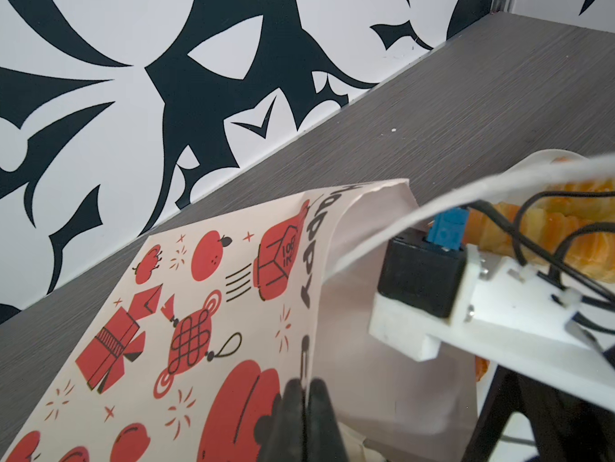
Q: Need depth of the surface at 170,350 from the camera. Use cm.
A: 16.9
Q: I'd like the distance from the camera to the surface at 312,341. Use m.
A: 0.096
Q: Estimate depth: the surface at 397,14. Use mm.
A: 535
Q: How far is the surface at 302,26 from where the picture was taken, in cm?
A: 45.3
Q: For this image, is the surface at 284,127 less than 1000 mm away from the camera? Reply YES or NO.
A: YES
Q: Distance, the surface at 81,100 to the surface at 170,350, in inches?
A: 13.3
